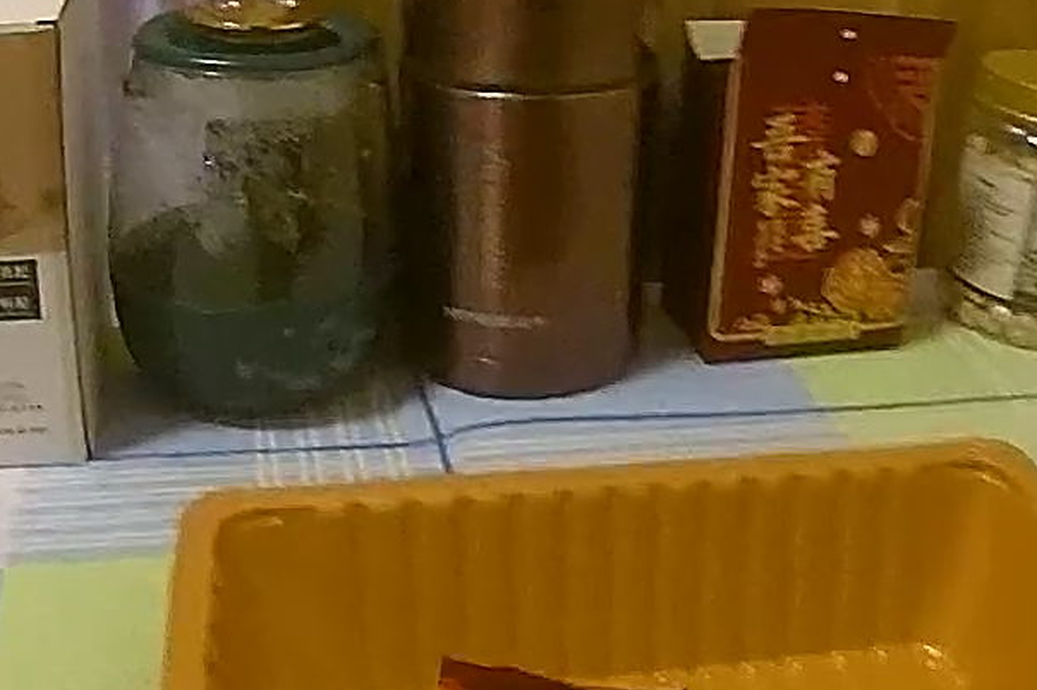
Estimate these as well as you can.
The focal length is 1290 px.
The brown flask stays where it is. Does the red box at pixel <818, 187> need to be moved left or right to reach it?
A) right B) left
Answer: B
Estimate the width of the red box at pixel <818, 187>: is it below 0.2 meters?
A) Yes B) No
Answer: A
